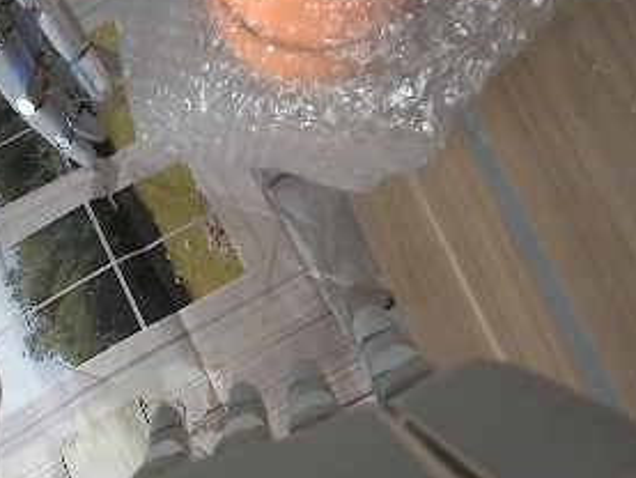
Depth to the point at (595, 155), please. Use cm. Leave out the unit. 28.5
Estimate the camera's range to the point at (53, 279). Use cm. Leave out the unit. 49.5
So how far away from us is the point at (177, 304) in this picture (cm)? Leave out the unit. 52.1
